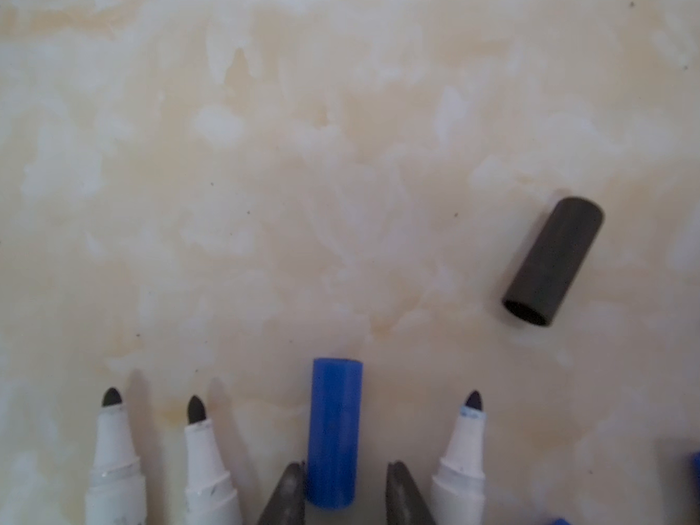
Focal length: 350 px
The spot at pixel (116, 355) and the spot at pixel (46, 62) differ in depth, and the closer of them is the spot at pixel (116, 355).
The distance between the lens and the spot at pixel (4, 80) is 12 centimetres.
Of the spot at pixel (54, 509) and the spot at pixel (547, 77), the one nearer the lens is the spot at pixel (54, 509).
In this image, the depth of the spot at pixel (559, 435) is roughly 10 centimetres.
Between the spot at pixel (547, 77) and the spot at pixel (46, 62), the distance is 17 centimetres.
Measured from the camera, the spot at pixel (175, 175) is 11 centimetres away.
